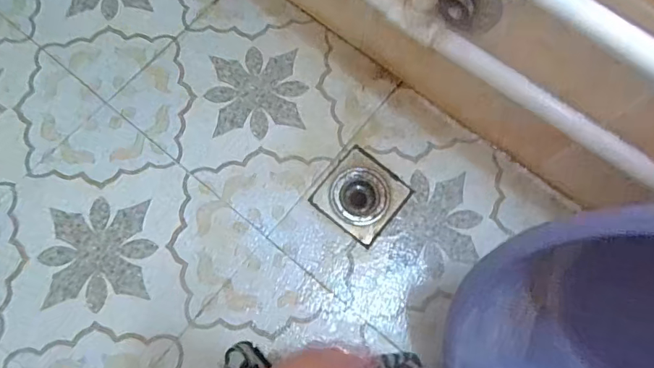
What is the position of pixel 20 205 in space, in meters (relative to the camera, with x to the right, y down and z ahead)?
(-0.395, 0.028, 0.582)

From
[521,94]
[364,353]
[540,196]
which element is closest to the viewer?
[521,94]

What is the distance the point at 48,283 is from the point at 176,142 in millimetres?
234

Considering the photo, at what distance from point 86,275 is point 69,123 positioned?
0.680 feet

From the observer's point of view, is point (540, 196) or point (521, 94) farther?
point (540, 196)

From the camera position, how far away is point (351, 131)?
64.2 centimetres

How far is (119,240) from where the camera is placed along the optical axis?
581mm

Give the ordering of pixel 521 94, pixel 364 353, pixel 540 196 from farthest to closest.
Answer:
pixel 540 196, pixel 364 353, pixel 521 94

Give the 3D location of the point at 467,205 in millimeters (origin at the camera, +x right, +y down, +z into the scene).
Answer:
(184, 28, 618)

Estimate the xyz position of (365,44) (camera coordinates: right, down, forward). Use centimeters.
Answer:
(5.5, -19.8, 66.0)

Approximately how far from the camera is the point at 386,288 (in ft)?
1.92

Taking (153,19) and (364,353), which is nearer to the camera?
(364,353)

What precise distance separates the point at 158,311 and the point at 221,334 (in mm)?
83

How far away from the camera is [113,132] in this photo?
0.61 meters

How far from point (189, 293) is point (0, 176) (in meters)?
0.30

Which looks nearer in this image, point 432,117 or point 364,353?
point 364,353

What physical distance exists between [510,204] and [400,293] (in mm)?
186

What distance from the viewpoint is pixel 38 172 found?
59.5cm

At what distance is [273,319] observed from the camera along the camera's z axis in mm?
565

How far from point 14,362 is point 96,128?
0.30 metres

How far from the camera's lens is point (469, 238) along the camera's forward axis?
59.8 cm

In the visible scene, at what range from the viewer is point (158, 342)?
55.1cm

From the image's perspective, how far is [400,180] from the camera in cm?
62.8
